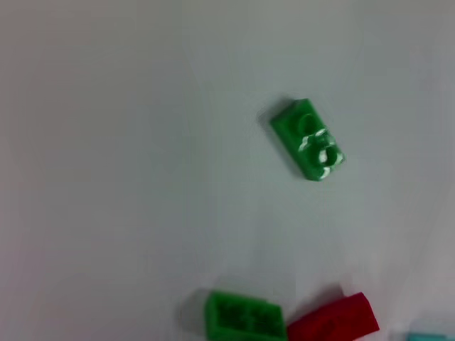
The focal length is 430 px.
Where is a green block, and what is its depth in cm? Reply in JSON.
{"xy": [303, 134], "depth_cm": 17.0}
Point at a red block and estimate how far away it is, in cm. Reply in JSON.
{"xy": [346, 320], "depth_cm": 18.5}
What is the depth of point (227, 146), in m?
0.170
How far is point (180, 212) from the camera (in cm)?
16.6
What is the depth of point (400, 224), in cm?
20.1
